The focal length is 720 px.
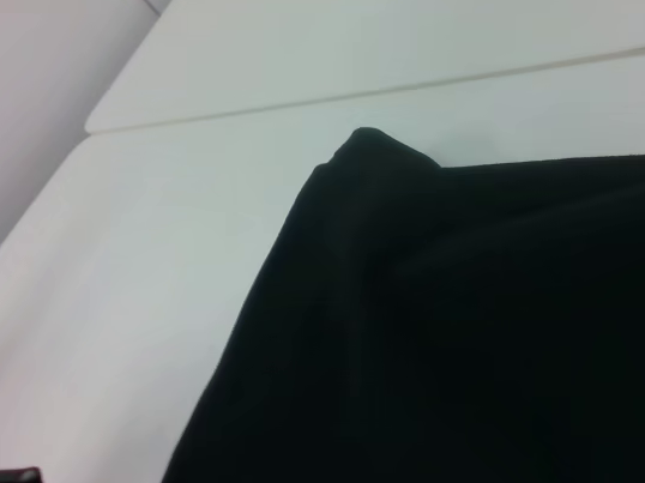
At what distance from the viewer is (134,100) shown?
68.5 cm

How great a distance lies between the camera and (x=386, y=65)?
457 mm

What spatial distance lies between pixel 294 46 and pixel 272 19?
0.07 m

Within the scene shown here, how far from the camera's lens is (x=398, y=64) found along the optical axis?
45.1 cm

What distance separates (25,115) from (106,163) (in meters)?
0.16

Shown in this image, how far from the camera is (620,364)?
9.71 inches

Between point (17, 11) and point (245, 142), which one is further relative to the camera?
point (17, 11)

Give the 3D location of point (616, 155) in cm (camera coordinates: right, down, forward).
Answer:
(12.5, -3.7, 30.5)

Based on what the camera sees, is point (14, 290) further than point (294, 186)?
Yes

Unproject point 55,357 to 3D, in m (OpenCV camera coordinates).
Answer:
(-0.174, 0.076, 0.487)

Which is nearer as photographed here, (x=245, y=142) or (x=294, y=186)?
(x=294, y=186)

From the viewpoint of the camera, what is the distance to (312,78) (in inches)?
19.93

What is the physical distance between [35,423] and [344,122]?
0.26m

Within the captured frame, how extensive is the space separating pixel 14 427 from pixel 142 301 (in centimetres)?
10.9

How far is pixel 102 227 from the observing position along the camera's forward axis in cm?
56.5

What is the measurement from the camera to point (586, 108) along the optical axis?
332 mm

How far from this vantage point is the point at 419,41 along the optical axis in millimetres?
452
